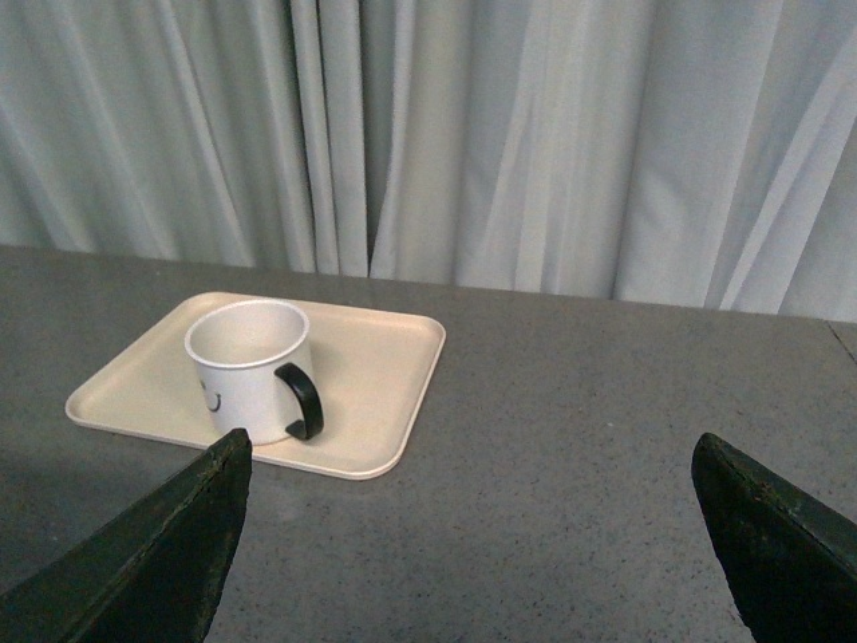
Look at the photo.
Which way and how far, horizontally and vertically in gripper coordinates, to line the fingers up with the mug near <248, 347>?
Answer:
left 0.164 m; down 0.174 m
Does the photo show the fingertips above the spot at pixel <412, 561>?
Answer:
yes
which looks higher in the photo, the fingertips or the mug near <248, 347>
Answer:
the mug near <248, 347>
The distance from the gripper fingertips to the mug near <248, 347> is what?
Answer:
0.393 m
